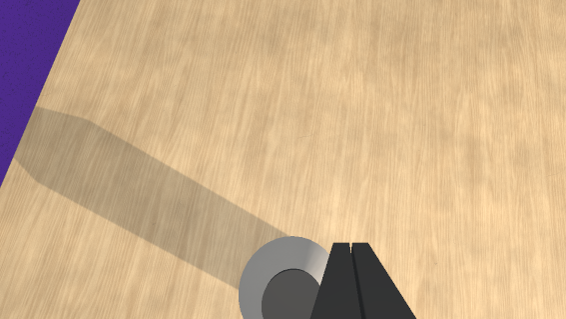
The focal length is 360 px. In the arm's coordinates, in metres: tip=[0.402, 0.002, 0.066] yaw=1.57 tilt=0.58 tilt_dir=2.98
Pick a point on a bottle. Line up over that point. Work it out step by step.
Bottle: pixel (283, 291)
Where the gripper would land: (323, 252)
Error right in the picture ~ -0.026 m
Error up in the picture ~ -0.018 m
Picture right, in the arm's axes = (cos(yaw), sin(yaw)) = (cos(1.57), sin(1.57)) = (0.001, 1.000)
Picture up, in the arm's axes = (-sin(yaw), cos(yaw)) = (-1.000, 0.001)
Move = error right * picture right + error up * picture up = -0.026 * (0.001, 1.000) + (-0.018) * (-1.000, 0.001) = (0.018, -0.026) m
Goal = tip + move = (0.402, 0.002) + (0.018, -0.026) = (0.420, -0.024) m
Length of the move = sqrt(0.018**2 + (-0.026)**2) = 0.032 m
Lined up to begin with (within 0.02 m)? 0.032 >= 0.02, so no
